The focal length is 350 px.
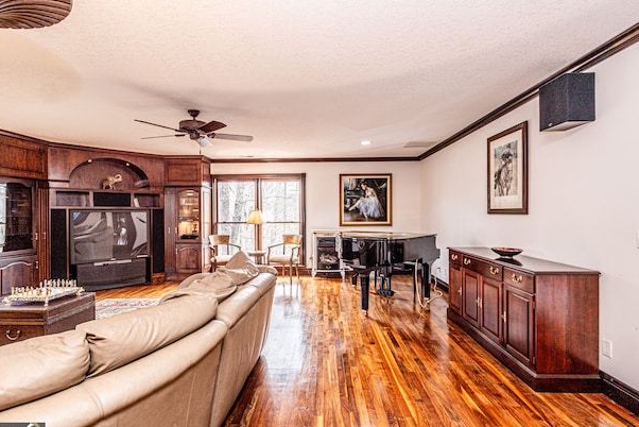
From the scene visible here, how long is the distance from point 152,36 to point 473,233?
14.3ft

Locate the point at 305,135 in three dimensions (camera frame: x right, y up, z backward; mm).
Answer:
(-219, 1189, -5309)

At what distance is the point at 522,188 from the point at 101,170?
22.5 ft

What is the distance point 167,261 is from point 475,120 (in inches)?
232

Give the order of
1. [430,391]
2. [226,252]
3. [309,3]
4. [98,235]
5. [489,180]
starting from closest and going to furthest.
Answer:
1. [309,3]
2. [430,391]
3. [489,180]
4. [98,235]
5. [226,252]

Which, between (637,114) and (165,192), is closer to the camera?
(637,114)

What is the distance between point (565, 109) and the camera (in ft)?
8.96

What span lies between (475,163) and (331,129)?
204 centimetres

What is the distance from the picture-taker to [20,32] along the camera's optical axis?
233cm

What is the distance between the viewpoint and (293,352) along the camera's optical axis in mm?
3273

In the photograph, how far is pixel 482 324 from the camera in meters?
3.41

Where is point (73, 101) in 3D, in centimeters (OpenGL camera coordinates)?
(-261, 119, -369)

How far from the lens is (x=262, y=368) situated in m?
2.94

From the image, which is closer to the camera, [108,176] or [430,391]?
[430,391]

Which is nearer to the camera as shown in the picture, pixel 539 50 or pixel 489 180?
pixel 539 50

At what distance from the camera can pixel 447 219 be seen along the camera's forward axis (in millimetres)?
5888

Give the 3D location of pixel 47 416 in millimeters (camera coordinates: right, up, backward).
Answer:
(-779, -582, -980)

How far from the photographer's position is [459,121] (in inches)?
183

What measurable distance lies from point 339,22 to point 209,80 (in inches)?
57.4

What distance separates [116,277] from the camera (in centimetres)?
609

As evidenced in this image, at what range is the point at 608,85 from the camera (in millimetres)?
2581

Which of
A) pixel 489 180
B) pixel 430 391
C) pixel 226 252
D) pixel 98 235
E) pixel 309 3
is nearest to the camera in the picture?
pixel 309 3

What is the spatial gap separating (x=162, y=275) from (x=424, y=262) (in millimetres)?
5002
